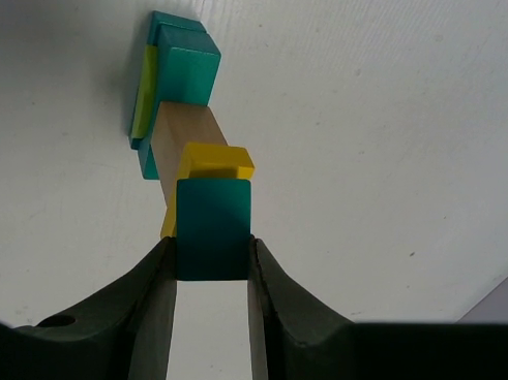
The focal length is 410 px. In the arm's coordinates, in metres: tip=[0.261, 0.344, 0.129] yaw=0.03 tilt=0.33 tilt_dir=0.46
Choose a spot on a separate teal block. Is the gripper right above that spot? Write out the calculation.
Separate teal block: pixel (213, 207)
Going straight down, the gripper lands at: (213, 245)
Offset right in the image ≈ 0.001 m
Offset up in the image ≈ 0.014 m
Image right, in the arm's axes = (cos(yaw), sin(yaw)) = (cos(0.03), sin(0.03)) = (1.000, 0.030)
Image up, in the arm's axes = (-sin(yaw), cos(yaw)) = (-0.030, 1.000)
Move = offset right · image right + offset up · image up = 0.001 · (1.000, 0.030) + 0.014 · (-0.030, 1.000) = (0.001, 0.014) m
New position = tip + move = (0.261, 0.344) + (0.001, 0.014) = (0.262, 0.358) m
Length of the move = √(0.001² + 0.014²) = 0.014 m
Lined up (within 0.02 m)? 0.014 < 0.02, so yes
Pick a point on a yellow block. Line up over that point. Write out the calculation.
Yellow block: pixel (202, 160)
Going straight down, the gripper lands at: (213, 245)
Offset right in the image ≈ 0.002 m
Offset up in the image ≈ 0.024 m
Image right, in the arm's axes = (cos(yaw), sin(yaw)) = (cos(0.03), sin(0.03)) = (1.000, 0.030)
Image up, in the arm's axes = (-sin(yaw), cos(yaw)) = (-0.030, 1.000)
Move = offset right · image right + offset up · image up = 0.002 · (1.000, 0.030) + 0.024 · (-0.030, 1.000) = (0.001, 0.024) m
New position = tip + move = (0.261, 0.344) + (0.001, 0.024) = (0.262, 0.368) m
Length of the move = √(0.001² + 0.024²) = 0.024 m
Lined up before the move (within 0.02 m)? 0.024 ≥ 0.02, so no
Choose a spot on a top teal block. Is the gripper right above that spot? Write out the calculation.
Top teal block: pixel (160, 19)
Going straight down, the gripper lands at: (213, 245)
Offset right in the image ≈ 0.003 m
Offset up in the image ≈ 0.047 m
Image right, in the arm's axes = (cos(yaw), sin(yaw)) = (cos(0.03), sin(0.03)) = (1.000, 0.030)
Image up, in the arm's axes = (-sin(yaw), cos(yaw)) = (-0.030, 1.000)
Move = offset right · image right + offset up · image up = 0.003 · (1.000, 0.030) + 0.047 · (-0.030, 1.000) = (0.002, 0.047) m
New position = tip + move = (0.261, 0.344) + (0.002, 0.047) = (0.263, 0.391) m
Length of the move = √(0.002² + 0.047²) = 0.047 m
Lined up (within 0.02 m)? 0.047 ≥ 0.02, so no
